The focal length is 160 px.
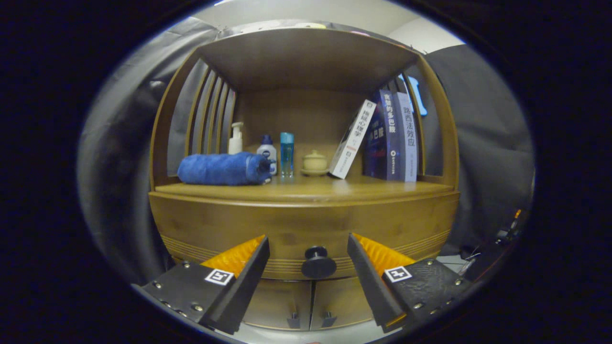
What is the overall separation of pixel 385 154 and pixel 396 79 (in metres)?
0.293

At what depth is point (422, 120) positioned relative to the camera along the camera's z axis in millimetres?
606

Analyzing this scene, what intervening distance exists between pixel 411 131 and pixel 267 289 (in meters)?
0.452

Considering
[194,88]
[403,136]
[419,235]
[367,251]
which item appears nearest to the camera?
[367,251]

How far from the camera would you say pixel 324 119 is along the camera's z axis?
20.61 inches

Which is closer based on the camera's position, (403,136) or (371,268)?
(371,268)

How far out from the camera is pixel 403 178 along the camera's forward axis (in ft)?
1.039

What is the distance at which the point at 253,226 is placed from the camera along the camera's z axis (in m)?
0.168

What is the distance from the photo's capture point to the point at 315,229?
0.567 feet

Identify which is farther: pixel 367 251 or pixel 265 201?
pixel 265 201

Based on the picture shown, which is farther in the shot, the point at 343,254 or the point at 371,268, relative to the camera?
the point at 343,254

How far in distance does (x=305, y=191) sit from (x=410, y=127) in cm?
30.0

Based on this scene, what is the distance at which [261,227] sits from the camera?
16.9cm

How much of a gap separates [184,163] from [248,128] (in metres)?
0.334

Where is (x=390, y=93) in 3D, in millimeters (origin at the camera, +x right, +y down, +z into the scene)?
(214, -257, 312)

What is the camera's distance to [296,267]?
0.172 metres

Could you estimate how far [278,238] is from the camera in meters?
0.171

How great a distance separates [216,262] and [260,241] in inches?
2.09

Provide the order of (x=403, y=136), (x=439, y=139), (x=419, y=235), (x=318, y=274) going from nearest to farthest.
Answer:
(x=318, y=274), (x=419, y=235), (x=403, y=136), (x=439, y=139)

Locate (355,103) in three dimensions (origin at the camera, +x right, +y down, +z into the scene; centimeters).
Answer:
(17.8, -33.0, 52.3)

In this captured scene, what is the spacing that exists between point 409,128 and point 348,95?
1.099 ft

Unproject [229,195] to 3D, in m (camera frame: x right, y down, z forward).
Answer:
(-0.098, 0.024, 0.176)

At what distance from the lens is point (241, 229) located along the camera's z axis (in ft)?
0.549
